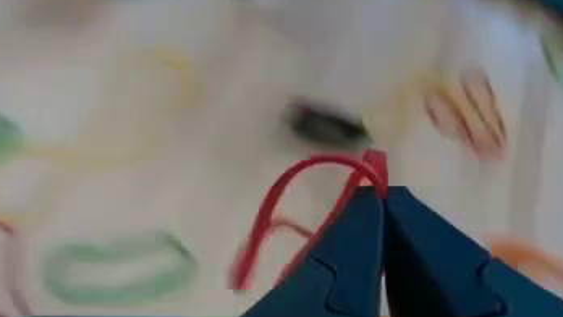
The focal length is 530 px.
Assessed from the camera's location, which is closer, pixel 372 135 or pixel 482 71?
pixel 372 135

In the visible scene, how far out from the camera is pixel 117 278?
0.292 metres

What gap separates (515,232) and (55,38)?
0.348 meters

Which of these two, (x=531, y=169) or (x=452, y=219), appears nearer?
(x=452, y=219)

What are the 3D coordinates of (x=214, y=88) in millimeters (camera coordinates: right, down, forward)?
(-45, -49, 361)

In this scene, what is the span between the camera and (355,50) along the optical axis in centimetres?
41.3

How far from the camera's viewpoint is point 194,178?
1.080ft

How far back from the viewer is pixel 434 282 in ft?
0.223

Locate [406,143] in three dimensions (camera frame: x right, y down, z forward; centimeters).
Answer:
(9.4, -1.2, 38.8)

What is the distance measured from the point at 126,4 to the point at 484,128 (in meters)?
0.291

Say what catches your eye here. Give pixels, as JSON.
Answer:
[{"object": "red rubber band", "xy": [285, 204]}]

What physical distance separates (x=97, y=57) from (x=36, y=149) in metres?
0.074

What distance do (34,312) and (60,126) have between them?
106mm

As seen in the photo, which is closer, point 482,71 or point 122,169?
point 122,169

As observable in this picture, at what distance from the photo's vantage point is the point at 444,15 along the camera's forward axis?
0.463m

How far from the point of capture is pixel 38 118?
317 mm

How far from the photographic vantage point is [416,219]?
0.088 m

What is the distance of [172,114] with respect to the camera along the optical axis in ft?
1.125
